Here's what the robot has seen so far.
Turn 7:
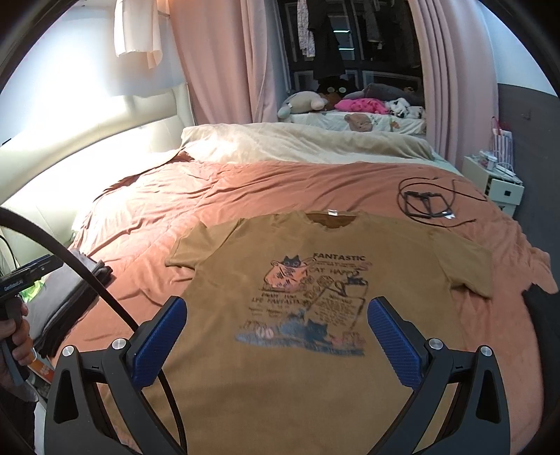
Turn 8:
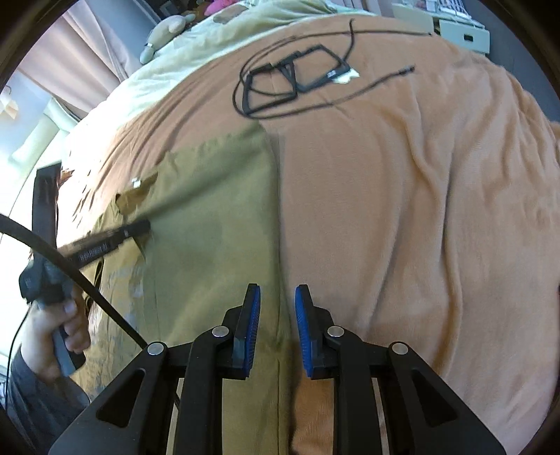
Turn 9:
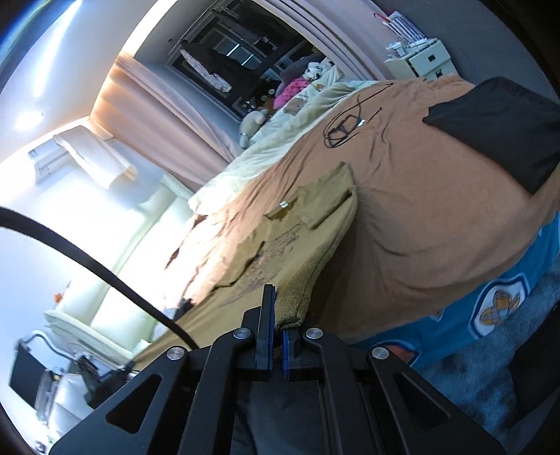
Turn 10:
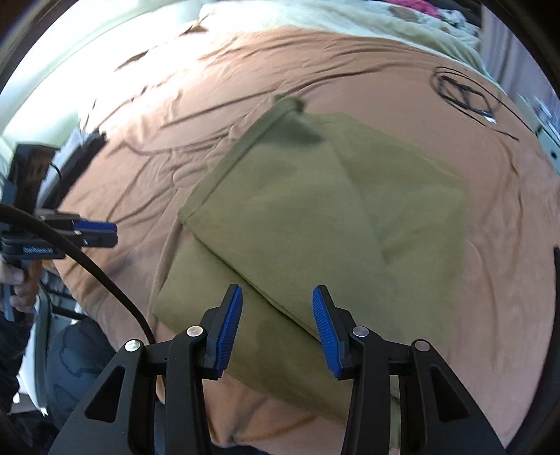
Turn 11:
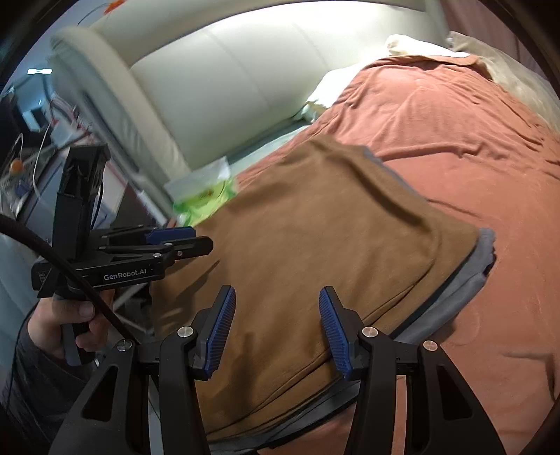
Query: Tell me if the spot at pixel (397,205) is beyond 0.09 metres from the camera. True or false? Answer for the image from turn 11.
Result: True.
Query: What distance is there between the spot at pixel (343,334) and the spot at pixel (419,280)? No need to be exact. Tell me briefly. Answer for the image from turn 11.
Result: My estimate is 0.1 metres.
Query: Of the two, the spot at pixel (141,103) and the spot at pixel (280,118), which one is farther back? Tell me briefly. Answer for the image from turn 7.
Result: The spot at pixel (280,118) is farther.
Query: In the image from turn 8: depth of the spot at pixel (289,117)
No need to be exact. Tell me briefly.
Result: It's 0.2 metres away.
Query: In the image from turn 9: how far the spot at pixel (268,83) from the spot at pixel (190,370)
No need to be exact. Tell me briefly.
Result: 2.4 metres or so.
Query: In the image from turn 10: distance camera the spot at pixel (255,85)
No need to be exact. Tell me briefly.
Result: 0.4 metres.
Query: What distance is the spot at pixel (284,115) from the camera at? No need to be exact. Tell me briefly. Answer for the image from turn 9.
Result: The depth is 1.5 metres.
